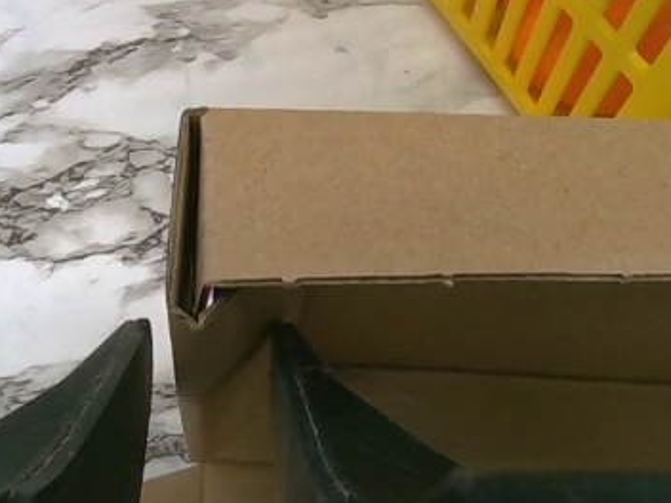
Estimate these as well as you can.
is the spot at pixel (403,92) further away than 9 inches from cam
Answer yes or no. yes
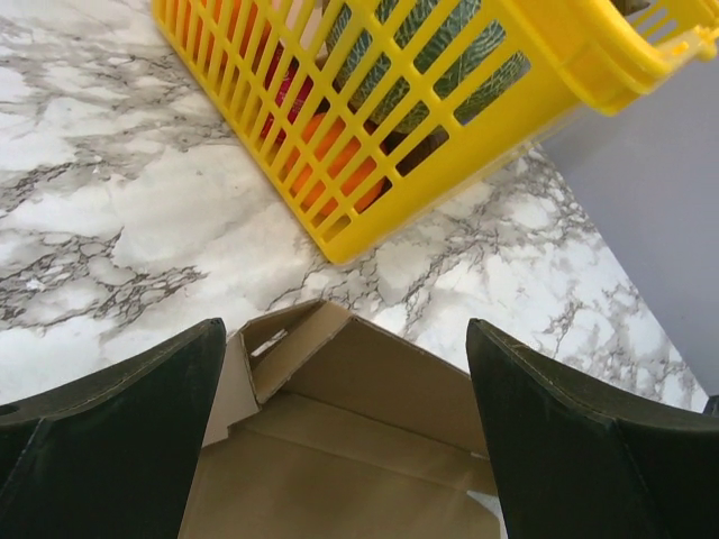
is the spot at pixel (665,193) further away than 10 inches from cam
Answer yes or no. yes
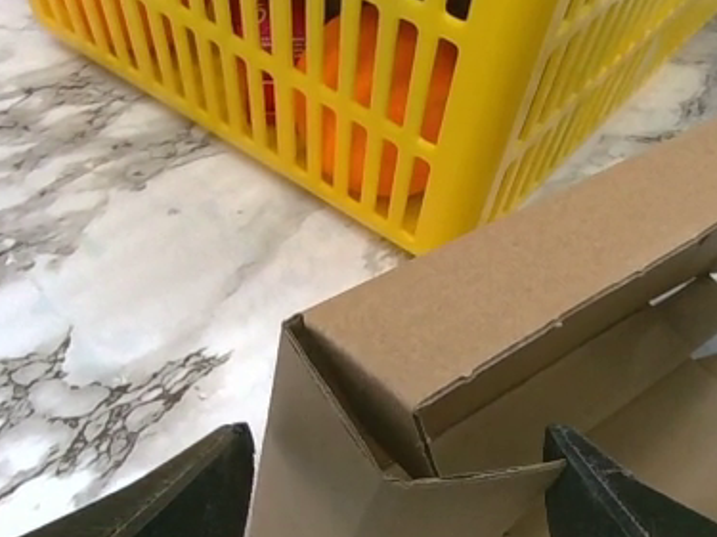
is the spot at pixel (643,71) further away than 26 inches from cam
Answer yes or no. no
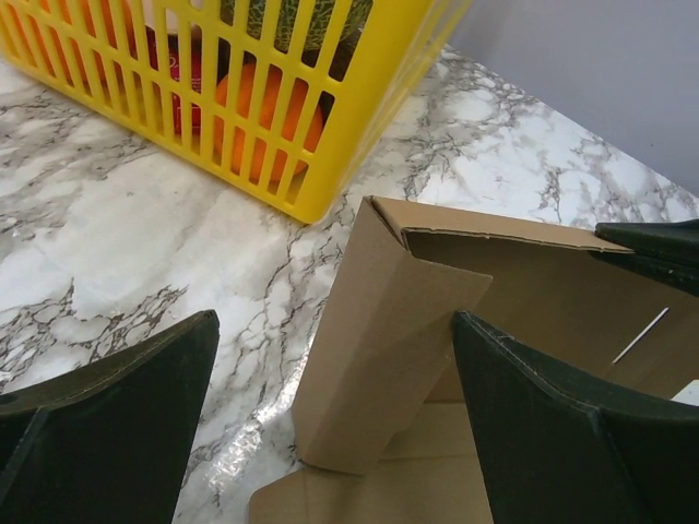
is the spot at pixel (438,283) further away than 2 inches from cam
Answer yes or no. yes
